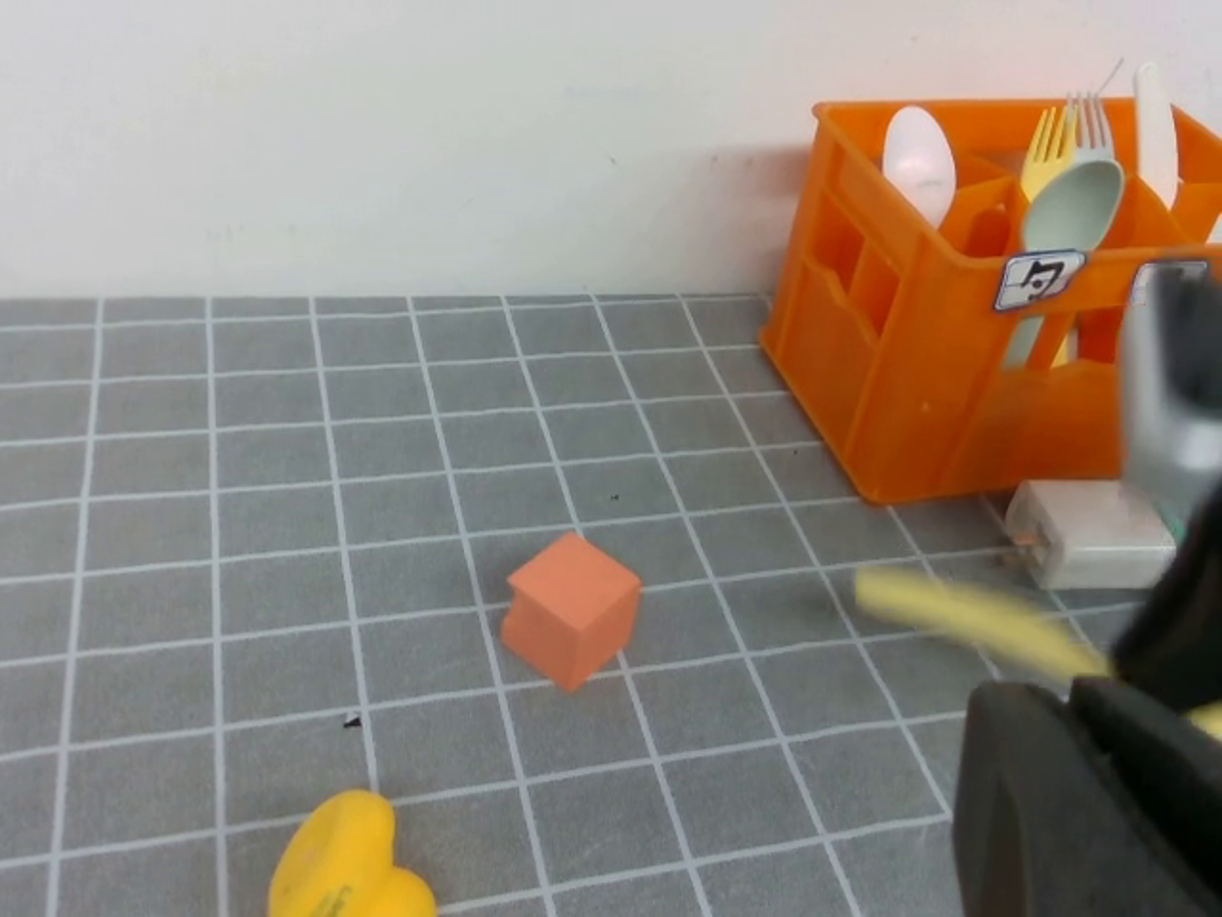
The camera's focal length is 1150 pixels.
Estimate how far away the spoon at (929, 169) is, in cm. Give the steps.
Physical span ≈ 4.2 cm
Endpoints: (888, 126), (953, 193)
Span in the image = √((953 − 888)² + (193 − 126)²) = 93 px
Depth = focal length × physical span / span in the image = 1150 × 4.2 / 93 = 51.9 cm
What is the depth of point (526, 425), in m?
0.571
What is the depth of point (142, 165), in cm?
57.3
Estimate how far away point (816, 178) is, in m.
0.570
